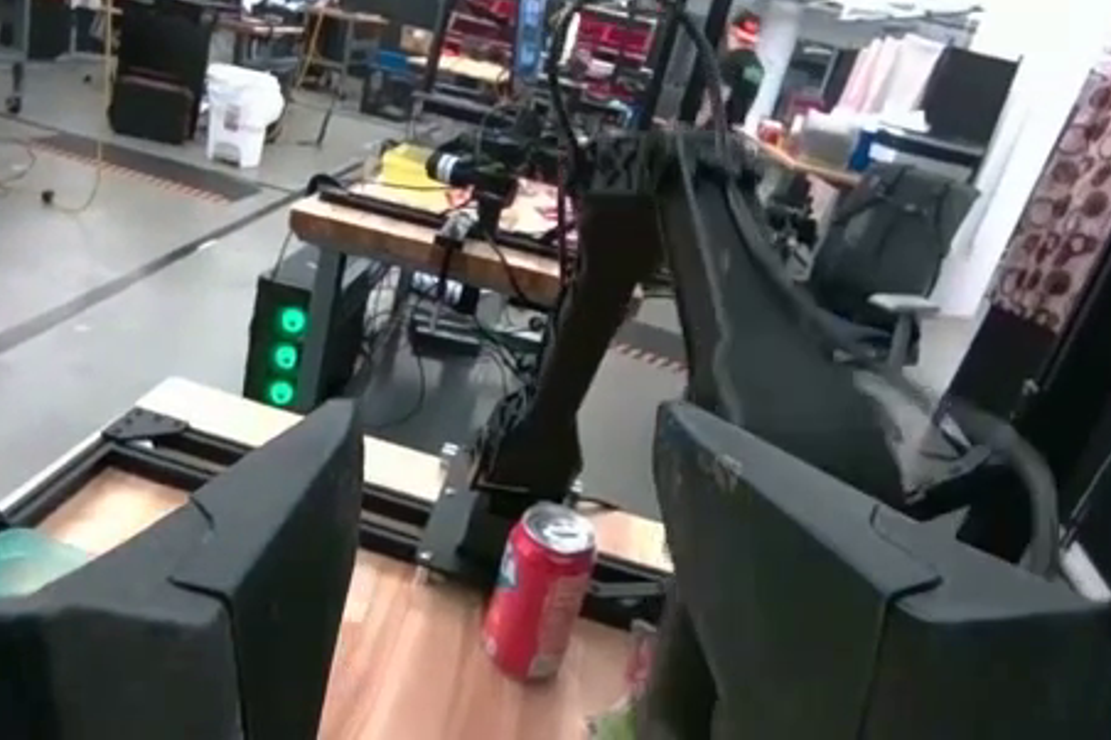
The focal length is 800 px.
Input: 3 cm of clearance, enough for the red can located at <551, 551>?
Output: No
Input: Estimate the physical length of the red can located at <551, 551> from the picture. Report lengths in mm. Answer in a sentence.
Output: Based on the photo, the length of the red can located at <551, 551> is estimated at 134 mm.
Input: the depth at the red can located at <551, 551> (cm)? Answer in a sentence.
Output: The red can located at <551, 551> has a depth from the camera of 56.8 cm.
